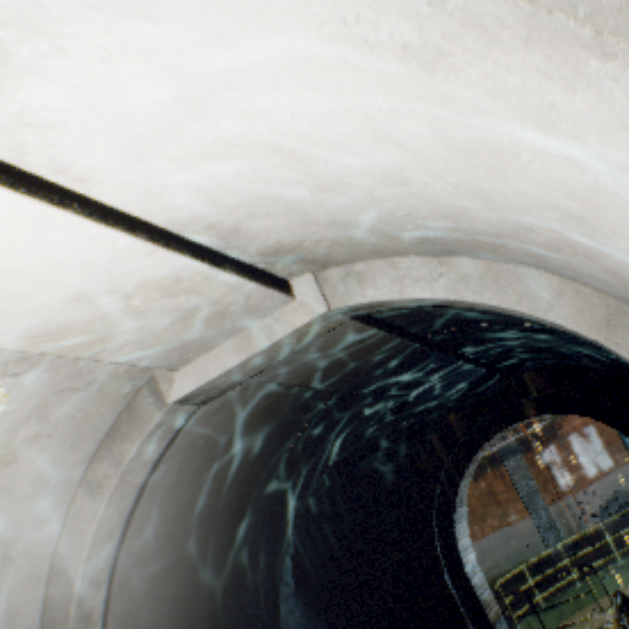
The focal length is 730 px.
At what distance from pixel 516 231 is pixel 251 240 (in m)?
1.20

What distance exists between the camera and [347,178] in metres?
2.68

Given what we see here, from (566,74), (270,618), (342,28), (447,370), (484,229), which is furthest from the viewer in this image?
(447,370)

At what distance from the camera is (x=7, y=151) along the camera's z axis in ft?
7.87

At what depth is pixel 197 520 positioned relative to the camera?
576cm

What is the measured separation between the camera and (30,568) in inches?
172

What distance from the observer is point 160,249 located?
3015mm

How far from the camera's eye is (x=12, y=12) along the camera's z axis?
5.87 feet

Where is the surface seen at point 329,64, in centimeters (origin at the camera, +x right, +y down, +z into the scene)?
(5, -56, 178)

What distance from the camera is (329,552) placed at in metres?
9.48

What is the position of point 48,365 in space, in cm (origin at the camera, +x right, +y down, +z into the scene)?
(-121, 27, 374)

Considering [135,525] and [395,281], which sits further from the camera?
[135,525]

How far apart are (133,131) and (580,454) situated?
942 inches

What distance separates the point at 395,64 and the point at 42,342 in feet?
7.30

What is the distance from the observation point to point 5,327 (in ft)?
10.1

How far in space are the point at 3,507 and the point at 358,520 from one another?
6595 mm

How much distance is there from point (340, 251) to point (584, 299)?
48.3 inches

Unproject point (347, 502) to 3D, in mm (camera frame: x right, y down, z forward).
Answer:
(500, 2631, 9972)

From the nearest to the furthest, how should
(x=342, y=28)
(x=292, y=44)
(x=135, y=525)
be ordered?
(x=342, y=28)
(x=292, y=44)
(x=135, y=525)

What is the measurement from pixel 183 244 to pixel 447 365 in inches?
178

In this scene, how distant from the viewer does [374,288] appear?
3876 millimetres

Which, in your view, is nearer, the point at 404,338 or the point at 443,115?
the point at 443,115

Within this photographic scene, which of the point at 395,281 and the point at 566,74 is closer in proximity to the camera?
the point at 566,74
